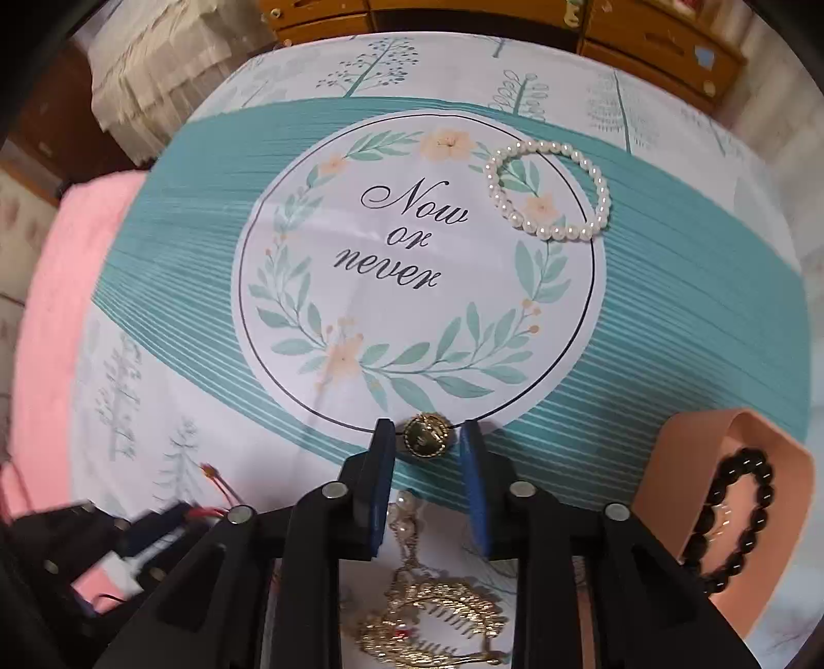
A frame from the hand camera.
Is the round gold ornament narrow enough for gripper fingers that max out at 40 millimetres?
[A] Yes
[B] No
A
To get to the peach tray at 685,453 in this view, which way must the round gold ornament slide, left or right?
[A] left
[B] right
B
